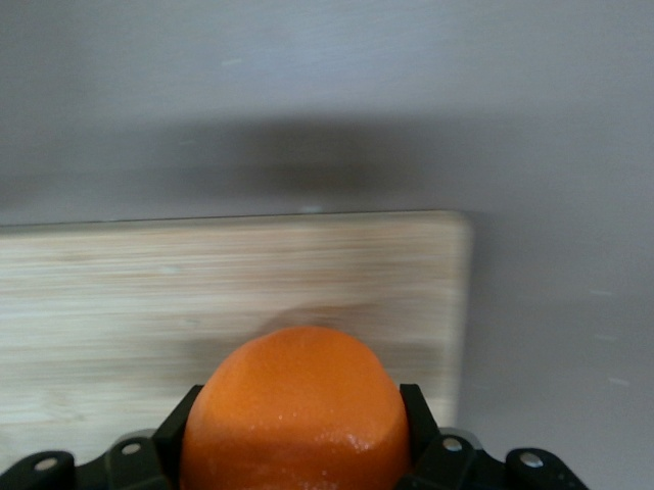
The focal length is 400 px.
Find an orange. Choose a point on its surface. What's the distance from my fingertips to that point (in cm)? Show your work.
Where the fingertips would meet: at (305, 399), depth ≈ 16.4 cm
Orange: at (300, 410), depth ≈ 10.6 cm
Ahead = object depth − fingertip depth = 10.6 − 16.4 = -5.8 cm
Right of the fingertips ≈ 0.2 cm
Down from the fingertips ≈ -1.9 cm
Straight-line distance = √(ahead² + right² + down²) = √((-5.8)² + 0.2² + (-1.9)²) = 6.1 cm
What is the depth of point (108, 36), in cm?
13.8
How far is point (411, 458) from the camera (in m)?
0.119
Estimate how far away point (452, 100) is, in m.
0.146
